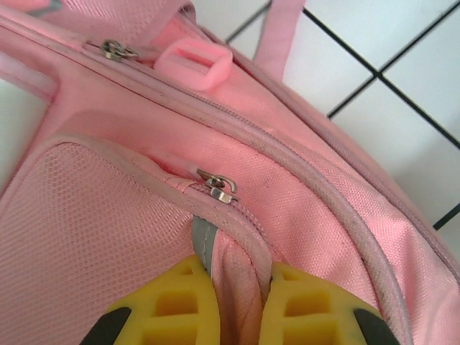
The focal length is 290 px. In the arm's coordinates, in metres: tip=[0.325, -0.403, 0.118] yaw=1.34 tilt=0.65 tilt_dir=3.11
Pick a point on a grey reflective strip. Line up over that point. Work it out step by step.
Grey reflective strip: pixel (201, 241)
Spot straight below the gripper: (254, 249)
Gap right in the picture: about -0.007 m
Gap up in the picture: about 0.012 m
Picture right, in the arm's axes = (cos(yaw), sin(yaw)) = (cos(1.34), sin(1.34)) = (0.229, 0.973)
Picture up, in the arm's axes = (-sin(yaw), cos(yaw)) = (-0.973, 0.229)
Move = gap right * picture right + gap up * picture up = -0.007 * (0.229, 0.973) + 0.012 * (-0.973, 0.229) = (-0.013, -0.004) m
Goal = tip + move = (0.325, -0.403) + (-0.013, -0.004) = (0.312, -0.407) m
Distance to move = sqrt((-0.013)^2 + (-0.004)^2) = 0.014 m
Lined up before the move (within 0.02 m)? 0.014 < 0.02, so yes
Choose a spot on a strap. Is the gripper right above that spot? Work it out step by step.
Strap: pixel (277, 32)
Spot straight below the gripper: (254, 249)
Gap right in the picture: about 0.020 m
Gap up in the picture: about 0.165 m
Picture right, in the arm's axes = (cos(yaw), sin(yaw)) = (cos(1.34), sin(1.34)) = (0.229, 0.973)
Picture up, in the arm's axes = (-sin(yaw), cos(yaw)) = (-0.973, 0.229)
Move = gap right * picture right + gap up * picture up = 0.020 * (0.229, 0.973) + 0.165 * (-0.973, 0.229) = (-0.156, 0.057) m
Goal = tip + move = (0.325, -0.403) + (-0.156, 0.057) = (0.169, -0.346) m
Distance to move = sqrt((-0.156)^2 + 0.057^2) = 0.166 m
Lined up (within 0.02 m)? 0.166 >= 0.02, so no
